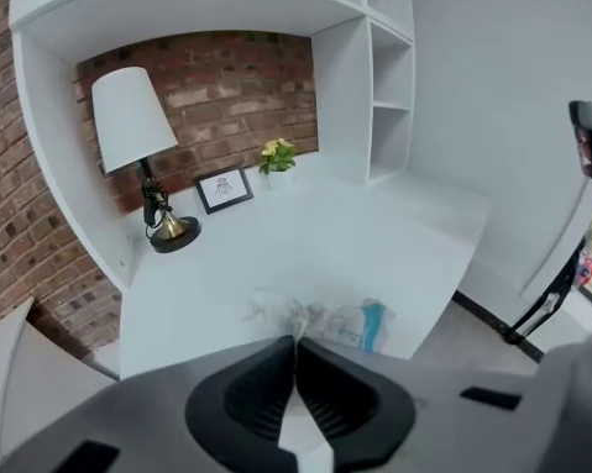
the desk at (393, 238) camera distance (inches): 14.3
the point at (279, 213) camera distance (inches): 19.0
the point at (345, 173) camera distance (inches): 25.2
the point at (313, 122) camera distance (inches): 28.3
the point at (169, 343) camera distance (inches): 8.3
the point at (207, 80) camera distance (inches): 17.3
